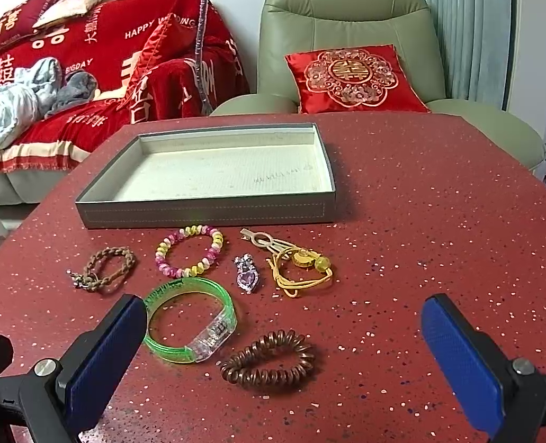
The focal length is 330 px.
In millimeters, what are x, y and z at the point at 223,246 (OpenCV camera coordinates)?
(-47, 24, 310)

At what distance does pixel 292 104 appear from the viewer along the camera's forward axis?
1127 mm

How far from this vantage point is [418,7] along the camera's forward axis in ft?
3.546

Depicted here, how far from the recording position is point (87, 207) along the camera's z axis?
325 mm

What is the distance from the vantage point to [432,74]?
1.129 metres

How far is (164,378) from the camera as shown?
0.197 metres

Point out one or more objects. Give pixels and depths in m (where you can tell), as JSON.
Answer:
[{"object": "brown coil hair tie", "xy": [268, 360]}, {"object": "beige clip", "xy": [260, 239], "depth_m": 0.310}, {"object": "small purple heart pendant", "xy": [248, 275], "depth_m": 0.265}, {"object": "translucent green bangle", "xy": [191, 323]}, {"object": "tray", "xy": [207, 209], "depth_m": 0.322}, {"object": "brown braided bracelet", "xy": [106, 270]}]

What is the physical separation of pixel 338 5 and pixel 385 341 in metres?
1.322

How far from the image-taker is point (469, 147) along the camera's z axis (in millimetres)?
478

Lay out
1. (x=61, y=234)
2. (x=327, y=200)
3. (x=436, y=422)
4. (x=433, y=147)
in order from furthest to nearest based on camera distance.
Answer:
(x=433, y=147) → (x=61, y=234) → (x=327, y=200) → (x=436, y=422)

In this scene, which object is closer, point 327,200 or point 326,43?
point 327,200

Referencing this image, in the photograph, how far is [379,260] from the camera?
282 mm

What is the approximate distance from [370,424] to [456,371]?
117 millimetres

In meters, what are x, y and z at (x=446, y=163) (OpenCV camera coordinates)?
(0.259, -0.085, 0.434)

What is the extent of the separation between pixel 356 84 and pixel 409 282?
0.828m

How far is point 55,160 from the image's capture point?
1.031 meters

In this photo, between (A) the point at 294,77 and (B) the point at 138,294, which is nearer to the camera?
(B) the point at 138,294

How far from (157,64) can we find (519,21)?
4.508 ft
